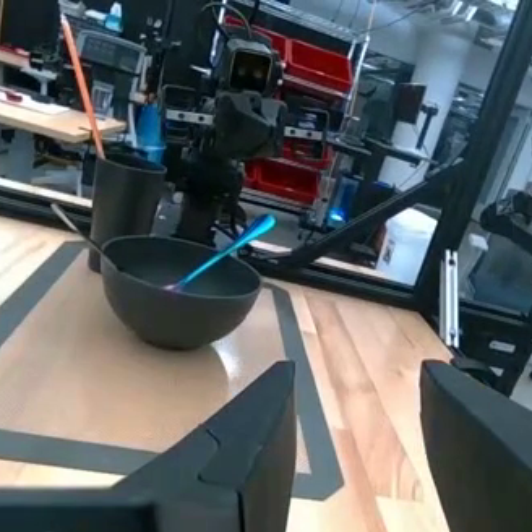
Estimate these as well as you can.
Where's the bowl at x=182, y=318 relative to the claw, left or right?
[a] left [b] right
[a] left
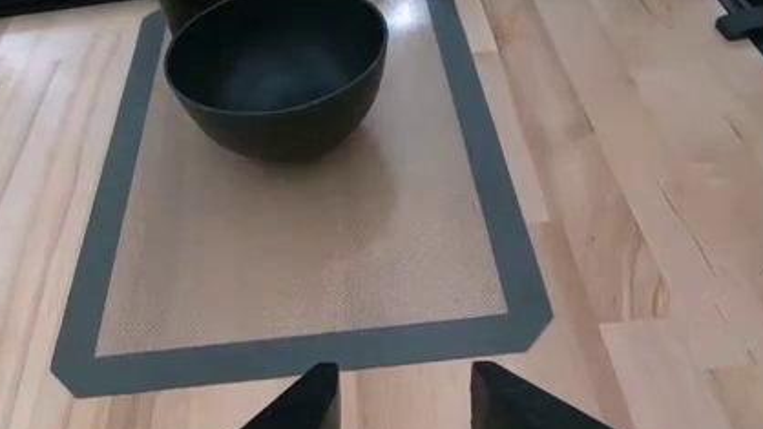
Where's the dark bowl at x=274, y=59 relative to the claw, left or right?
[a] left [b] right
[a] left
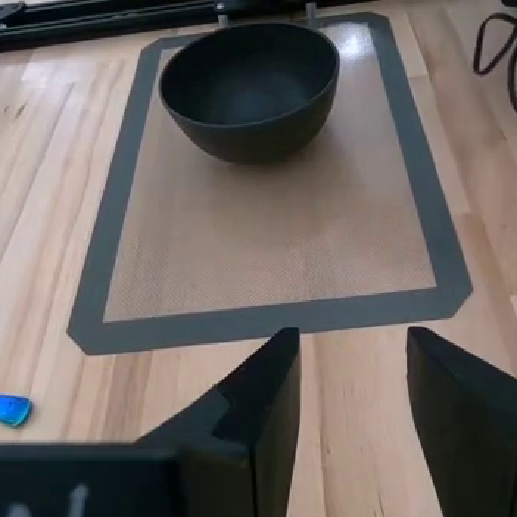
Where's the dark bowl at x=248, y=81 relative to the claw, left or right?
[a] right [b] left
[b] left
